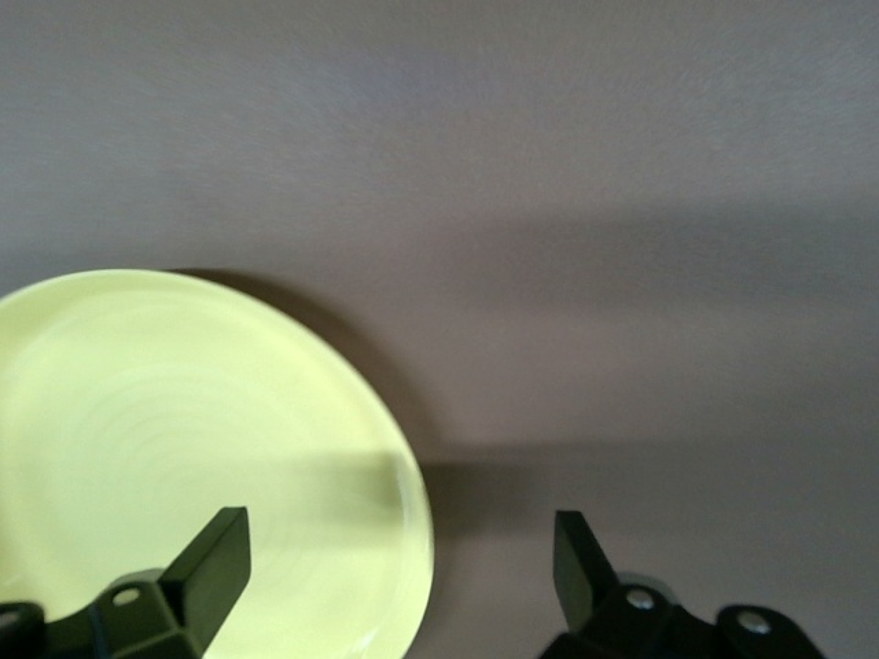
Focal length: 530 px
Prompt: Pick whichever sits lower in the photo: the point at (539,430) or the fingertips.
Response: The fingertips.

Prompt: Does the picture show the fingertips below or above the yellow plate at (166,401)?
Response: Below.

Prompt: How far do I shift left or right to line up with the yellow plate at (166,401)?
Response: 0.084 m left.

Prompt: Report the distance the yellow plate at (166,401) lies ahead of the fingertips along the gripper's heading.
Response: 0.023 m.

